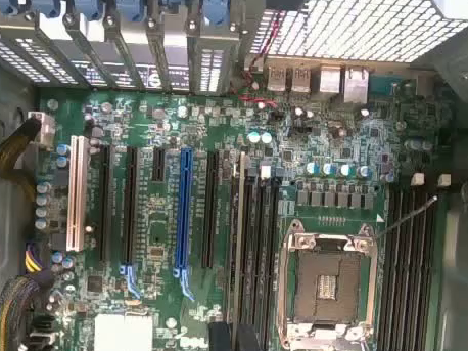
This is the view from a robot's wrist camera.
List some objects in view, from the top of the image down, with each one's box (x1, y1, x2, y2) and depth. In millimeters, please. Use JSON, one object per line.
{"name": "white PCI slot", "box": [66, 135, 90, 252], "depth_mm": 292}
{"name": "black RAM slot", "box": [97, 145, 111, 262], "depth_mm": 298}
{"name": "black RAM slot", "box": [123, 147, 138, 265], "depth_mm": 301}
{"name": "black RAM slot", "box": [151, 147, 166, 182], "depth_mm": 299}
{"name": "blue PCI slot", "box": [174, 148, 194, 301], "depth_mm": 301}
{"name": "black RAM slot", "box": [201, 151, 219, 268], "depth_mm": 305}
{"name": "black RAM slot", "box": [239, 176, 259, 323], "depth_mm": 309}
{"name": "black RAM slot", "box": [223, 179, 239, 323], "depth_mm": 307}

